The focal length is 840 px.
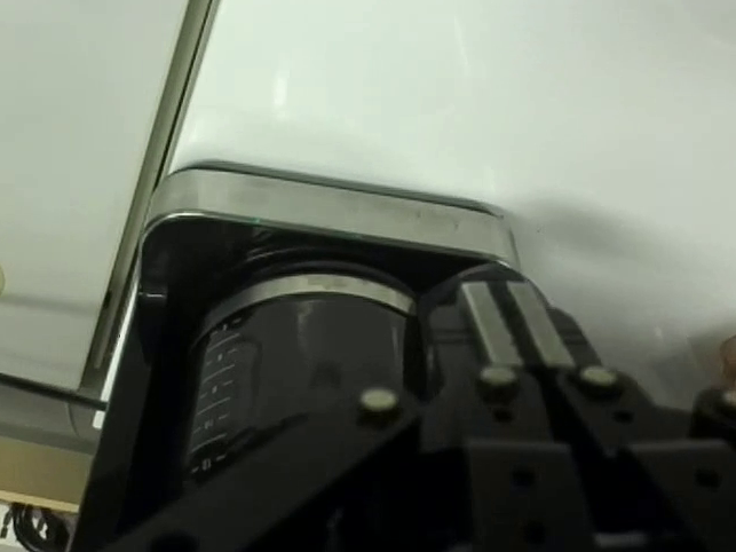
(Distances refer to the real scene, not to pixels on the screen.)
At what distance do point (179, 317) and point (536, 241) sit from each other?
0.668 feet

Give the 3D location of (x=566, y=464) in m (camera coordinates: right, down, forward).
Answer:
(0.024, 0.023, 0.103)

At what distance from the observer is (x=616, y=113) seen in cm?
43.3

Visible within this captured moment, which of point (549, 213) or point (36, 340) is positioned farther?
point (36, 340)

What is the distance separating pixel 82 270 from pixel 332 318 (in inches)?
14.18

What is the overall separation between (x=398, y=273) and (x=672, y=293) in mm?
186

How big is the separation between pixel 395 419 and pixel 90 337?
0.654 m

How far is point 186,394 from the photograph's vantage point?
39.9 cm

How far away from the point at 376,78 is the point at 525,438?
327 millimetres

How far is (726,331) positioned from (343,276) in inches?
10.55

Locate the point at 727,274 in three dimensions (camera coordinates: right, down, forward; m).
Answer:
(0.211, -0.001, 0.500)

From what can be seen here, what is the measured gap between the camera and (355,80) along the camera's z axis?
419mm

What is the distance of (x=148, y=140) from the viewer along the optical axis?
603mm

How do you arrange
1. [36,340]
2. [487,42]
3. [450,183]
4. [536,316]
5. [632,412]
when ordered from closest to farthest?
[632,412] → [536,316] → [487,42] → [450,183] → [36,340]

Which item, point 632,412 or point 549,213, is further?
point 549,213

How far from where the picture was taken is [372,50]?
410 millimetres

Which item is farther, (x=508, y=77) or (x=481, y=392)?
(x=508, y=77)

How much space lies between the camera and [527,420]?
0.120 meters

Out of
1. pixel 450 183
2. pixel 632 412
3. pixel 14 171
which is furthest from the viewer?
pixel 14 171

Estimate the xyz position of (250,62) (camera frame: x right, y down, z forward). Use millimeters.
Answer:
(-59, -106, 413)

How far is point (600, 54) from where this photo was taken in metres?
0.414

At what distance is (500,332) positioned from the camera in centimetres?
15.0

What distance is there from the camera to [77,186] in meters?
0.626
